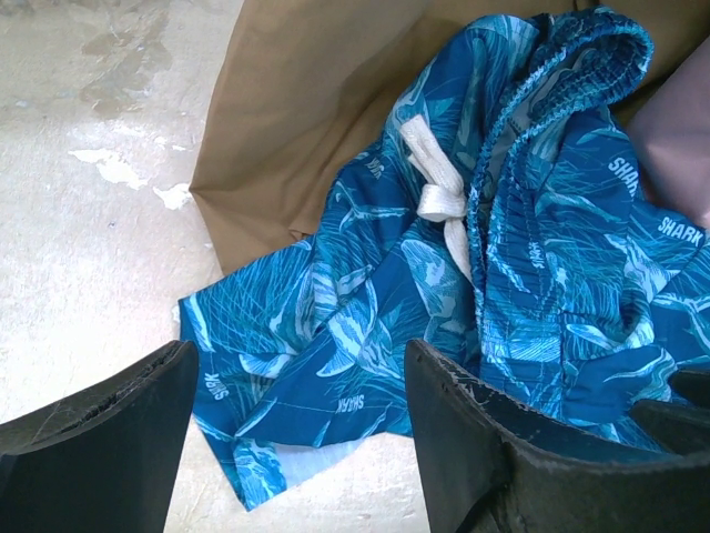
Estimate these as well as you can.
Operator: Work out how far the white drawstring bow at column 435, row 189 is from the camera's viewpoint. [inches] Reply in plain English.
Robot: The depth is 9.6 in.
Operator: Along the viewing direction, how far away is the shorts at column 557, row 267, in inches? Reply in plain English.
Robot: About 10.6 in from the camera.
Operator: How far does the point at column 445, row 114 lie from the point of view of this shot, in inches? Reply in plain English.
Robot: Approximately 10.4 in.
